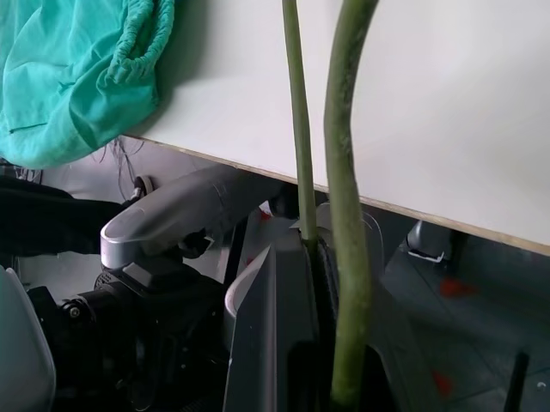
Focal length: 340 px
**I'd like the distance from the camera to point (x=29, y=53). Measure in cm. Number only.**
24.8

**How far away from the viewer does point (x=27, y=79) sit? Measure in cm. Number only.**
24.1

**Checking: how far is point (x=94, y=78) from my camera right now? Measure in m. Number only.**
0.168

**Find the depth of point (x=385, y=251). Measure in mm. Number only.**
357

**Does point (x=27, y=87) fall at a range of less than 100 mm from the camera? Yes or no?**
no

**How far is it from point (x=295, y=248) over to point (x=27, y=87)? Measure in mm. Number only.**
263

